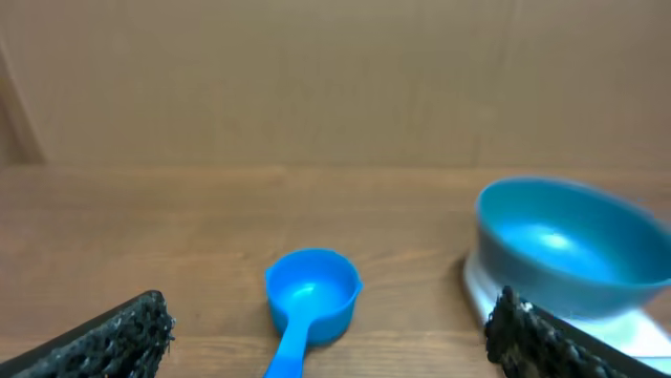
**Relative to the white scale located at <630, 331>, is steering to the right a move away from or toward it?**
toward

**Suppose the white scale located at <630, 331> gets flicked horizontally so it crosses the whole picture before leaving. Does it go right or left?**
left

